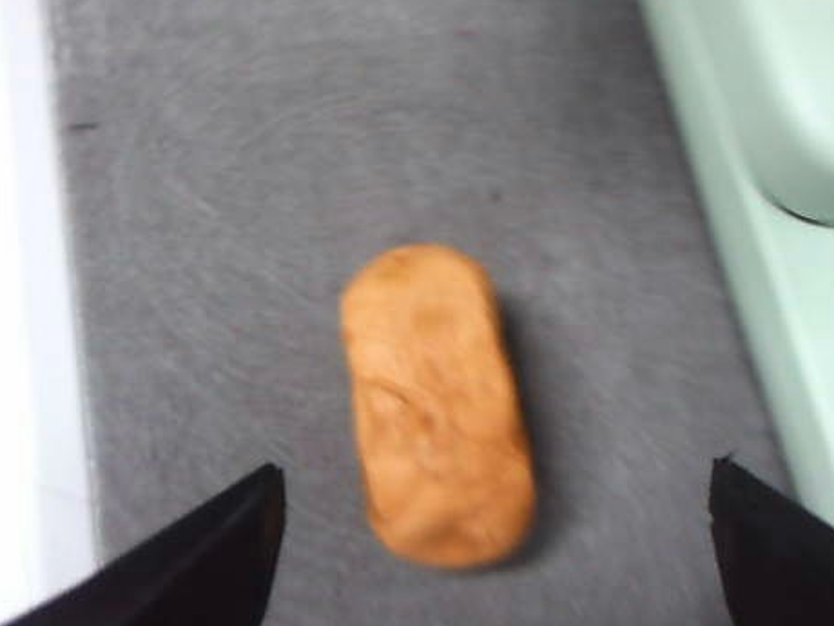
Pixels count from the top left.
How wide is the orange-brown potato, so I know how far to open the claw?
The estimated width of the orange-brown potato is 4.7 centimetres.
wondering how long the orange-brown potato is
A ruler laid along the orange-brown potato would read about 9.5 centimetres.
